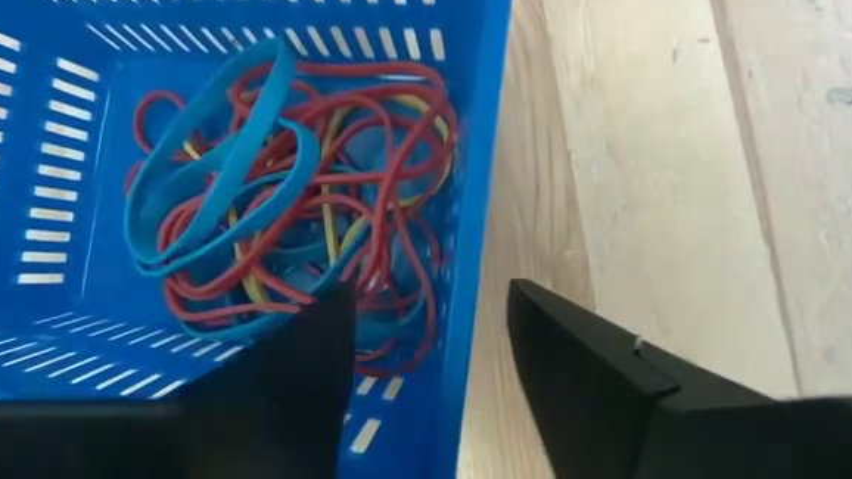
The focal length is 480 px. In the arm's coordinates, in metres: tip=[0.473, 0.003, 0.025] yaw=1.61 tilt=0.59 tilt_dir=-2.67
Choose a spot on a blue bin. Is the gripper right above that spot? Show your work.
Blue bin: pixel (479, 170)
Where the gripper would land: (449, 301)
Offset right in the image ≈ 0.014 m
Offset up in the image ≈ 0.022 m
Image right, in the arm's axes = (cos(yaw), sin(yaw)) = (cos(1.61), sin(1.61)) = (-0.039, 0.999)
Image up, in the arm's axes = (-sin(yaw), cos(yaw)) = (-0.999, -0.039)
Move = offset right × image right + offset up × image up = 0.014 × (-0.039, 0.999) + 0.022 × (-0.999, -0.039) = (-0.023, 0.013) m
Goal = tip + move = (0.473, 0.003) + (-0.023, 0.013) = (0.450, 0.016) m
Length of the move = √((-0.023)² + 0.013²) = 0.026 m
Lined up (within 0.02 m)? 0.026 ≥ 0.02, so no
